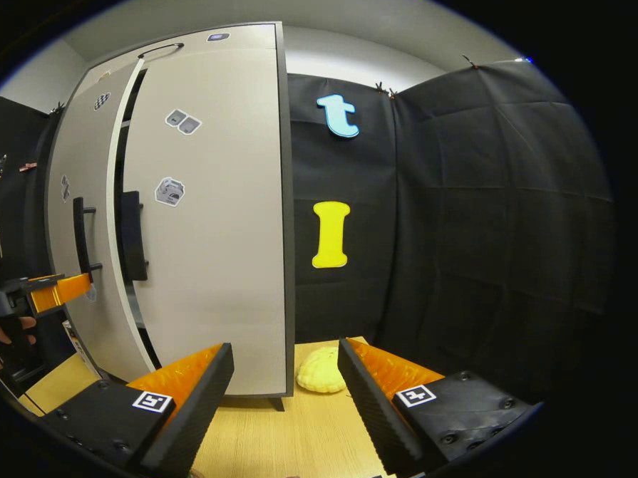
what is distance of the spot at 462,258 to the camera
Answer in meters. 0.820
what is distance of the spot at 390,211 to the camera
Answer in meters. 1.171
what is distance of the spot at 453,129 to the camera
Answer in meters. 0.788
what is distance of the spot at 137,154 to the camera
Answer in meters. 0.214
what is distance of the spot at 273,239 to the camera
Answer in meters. 0.318
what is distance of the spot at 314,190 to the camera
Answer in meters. 1.021
